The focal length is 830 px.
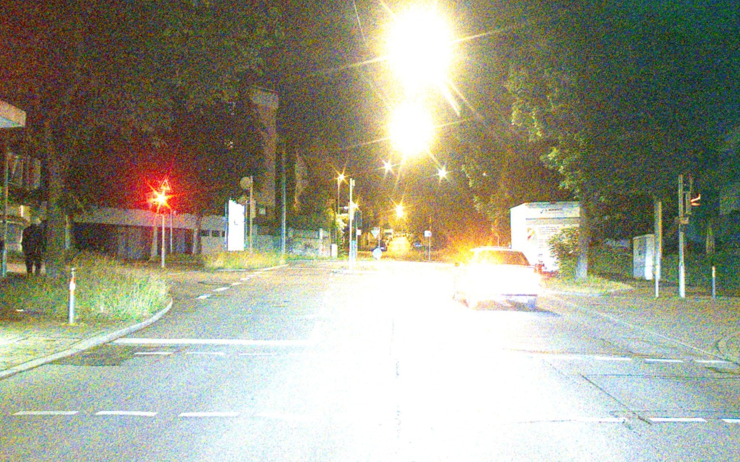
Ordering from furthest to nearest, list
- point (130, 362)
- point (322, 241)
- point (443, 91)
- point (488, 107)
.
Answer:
point (322, 241) > point (443, 91) > point (488, 107) > point (130, 362)

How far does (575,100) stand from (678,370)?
16.0 metres

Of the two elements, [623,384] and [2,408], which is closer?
[2,408]

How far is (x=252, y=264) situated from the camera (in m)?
38.4

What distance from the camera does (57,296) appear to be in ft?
53.1

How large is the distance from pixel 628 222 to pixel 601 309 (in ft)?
114

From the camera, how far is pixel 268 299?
21.6m

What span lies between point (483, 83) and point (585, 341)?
3038 cm

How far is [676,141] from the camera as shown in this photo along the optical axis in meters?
26.1

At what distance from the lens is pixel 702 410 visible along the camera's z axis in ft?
24.9

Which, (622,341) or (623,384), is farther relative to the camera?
(622,341)

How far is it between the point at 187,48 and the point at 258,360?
11060 millimetres

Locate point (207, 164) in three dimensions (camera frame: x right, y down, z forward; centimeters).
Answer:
(-937, -364, 4851)

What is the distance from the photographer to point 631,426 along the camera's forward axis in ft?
22.8

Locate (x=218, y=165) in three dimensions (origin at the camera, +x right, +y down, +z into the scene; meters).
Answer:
(-8.82, -3.66, 48.96)

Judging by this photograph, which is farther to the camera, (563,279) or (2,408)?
(563,279)

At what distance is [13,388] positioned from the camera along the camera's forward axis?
8703 millimetres

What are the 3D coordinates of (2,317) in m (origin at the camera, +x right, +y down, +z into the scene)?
(-6.52, 1.47, 15.11)

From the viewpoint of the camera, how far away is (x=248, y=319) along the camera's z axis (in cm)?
1637

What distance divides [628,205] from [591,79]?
27.7 m

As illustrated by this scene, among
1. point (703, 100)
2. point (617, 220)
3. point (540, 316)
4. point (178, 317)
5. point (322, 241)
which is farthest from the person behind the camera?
point (322, 241)

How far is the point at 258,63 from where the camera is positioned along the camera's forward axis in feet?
77.2

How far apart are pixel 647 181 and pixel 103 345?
19326 mm
